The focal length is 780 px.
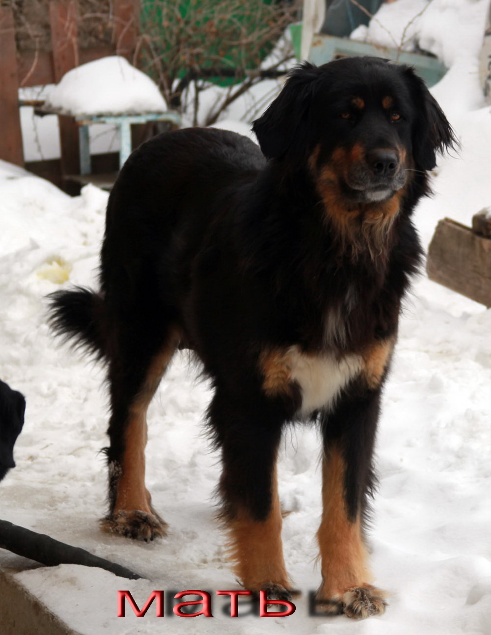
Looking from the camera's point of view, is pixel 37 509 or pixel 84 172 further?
pixel 84 172

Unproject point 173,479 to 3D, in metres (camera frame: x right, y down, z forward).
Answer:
(-0.36, 0.80, 3.84)

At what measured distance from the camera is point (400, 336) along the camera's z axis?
5113mm

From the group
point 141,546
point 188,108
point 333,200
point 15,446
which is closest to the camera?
point 333,200

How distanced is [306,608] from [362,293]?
1081 mm

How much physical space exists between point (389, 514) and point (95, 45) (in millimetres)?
6706

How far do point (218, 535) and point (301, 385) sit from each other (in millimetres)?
1063

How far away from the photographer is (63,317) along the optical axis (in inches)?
151

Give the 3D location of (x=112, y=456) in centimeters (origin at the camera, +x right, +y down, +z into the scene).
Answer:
(-59, 61, 343)

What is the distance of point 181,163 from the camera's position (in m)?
3.33

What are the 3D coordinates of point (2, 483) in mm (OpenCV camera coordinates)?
(-1139, 778, 3654)

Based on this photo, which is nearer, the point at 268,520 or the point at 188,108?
the point at 268,520

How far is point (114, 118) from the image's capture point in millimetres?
7699

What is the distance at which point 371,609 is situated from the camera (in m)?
2.56

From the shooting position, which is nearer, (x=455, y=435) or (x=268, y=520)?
(x=268, y=520)

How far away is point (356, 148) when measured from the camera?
7.88ft

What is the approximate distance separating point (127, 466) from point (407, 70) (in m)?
1.97

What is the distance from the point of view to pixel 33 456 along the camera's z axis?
13.2 feet

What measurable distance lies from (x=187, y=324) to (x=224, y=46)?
276 inches

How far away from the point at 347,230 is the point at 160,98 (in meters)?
5.98

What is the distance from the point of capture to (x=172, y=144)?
343 centimetres

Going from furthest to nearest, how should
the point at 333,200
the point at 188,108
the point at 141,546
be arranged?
the point at 188,108 > the point at 141,546 > the point at 333,200

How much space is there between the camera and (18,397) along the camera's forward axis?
2643mm
